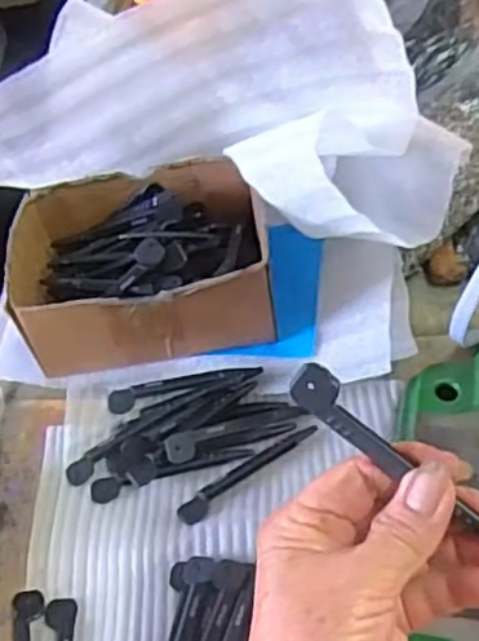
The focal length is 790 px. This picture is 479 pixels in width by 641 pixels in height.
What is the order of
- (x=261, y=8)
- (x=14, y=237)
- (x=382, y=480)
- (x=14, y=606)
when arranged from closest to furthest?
1. (x=382, y=480)
2. (x=14, y=606)
3. (x=261, y=8)
4. (x=14, y=237)

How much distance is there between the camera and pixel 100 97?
0.524 m

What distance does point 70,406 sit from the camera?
1.621 ft

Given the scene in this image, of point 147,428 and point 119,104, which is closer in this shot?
point 147,428

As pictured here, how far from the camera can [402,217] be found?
50.2cm

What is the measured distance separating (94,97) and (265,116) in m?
0.112

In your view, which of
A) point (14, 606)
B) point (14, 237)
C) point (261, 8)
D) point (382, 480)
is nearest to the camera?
point (382, 480)

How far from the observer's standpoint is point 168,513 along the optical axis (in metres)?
0.449

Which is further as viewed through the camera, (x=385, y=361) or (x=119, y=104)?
(x=119, y=104)

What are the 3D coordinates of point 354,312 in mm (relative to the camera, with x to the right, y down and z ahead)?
(72, -5, 501)

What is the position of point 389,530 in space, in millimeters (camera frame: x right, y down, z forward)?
(52, 73, 273)

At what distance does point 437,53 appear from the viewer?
1.891 ft

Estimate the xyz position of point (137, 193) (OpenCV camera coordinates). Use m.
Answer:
(-0.071, -0.087, 0.551)

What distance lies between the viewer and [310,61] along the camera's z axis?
0.487m

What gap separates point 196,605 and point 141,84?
0.323 meters

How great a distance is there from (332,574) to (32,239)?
357mm

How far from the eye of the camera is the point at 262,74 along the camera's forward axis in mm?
502

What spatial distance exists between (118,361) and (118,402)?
1.14 inches

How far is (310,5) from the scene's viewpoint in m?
0.455

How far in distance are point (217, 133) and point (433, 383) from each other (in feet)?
0.736

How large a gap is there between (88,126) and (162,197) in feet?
0.221

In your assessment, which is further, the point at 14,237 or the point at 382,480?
the point at 14,237

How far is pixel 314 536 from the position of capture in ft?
0.913
